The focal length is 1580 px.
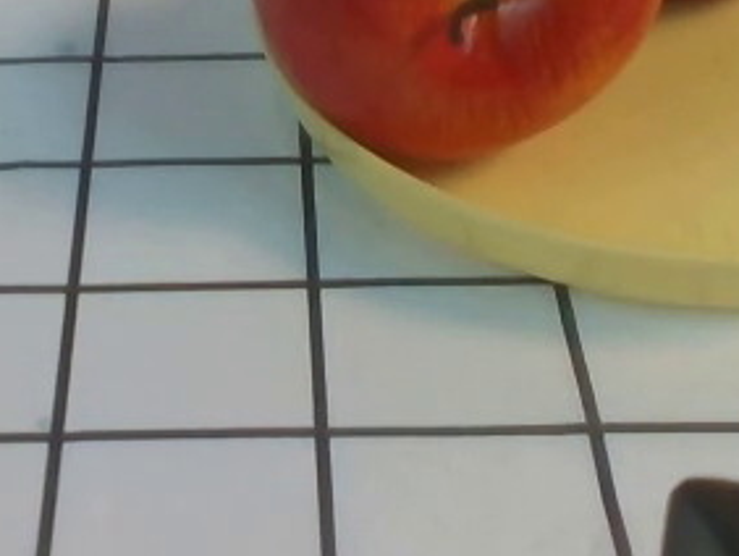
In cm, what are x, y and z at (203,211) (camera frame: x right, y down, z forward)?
(-3.5, -1.4, 33.3)

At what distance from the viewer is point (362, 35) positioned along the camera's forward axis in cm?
30.0

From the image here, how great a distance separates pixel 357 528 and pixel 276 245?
0.244ft

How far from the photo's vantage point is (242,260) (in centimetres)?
32.2

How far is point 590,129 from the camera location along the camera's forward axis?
1.153 ft

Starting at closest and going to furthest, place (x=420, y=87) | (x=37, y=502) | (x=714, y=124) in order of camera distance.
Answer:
(x=37, y=502) < (x=420, y=87) < (x=714, y=124)

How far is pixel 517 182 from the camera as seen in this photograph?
1.106 ft

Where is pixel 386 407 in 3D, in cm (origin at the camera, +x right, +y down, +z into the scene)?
(0.3, 2.4, 29.3)

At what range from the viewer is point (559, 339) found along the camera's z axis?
12.10 inches

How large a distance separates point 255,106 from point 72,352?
0.283 feet

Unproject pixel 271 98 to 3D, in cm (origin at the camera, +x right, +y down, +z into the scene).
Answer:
(-2.2, -4.1, 36.2)

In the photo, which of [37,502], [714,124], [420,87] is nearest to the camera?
[37,502]

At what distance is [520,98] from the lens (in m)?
0.308

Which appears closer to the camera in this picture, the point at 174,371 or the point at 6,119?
the point at 174,371

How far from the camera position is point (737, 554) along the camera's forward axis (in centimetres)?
10.3

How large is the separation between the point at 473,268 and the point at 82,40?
121 mm

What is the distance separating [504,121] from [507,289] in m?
0.033

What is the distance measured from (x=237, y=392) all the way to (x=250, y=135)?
79 millimetres

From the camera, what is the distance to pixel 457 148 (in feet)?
1.044

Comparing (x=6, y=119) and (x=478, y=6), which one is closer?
(x=478, y=6)

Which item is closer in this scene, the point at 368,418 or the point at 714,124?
the point at 368,418

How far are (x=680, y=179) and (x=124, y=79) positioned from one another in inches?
5.00

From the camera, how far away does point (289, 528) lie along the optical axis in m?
0.272
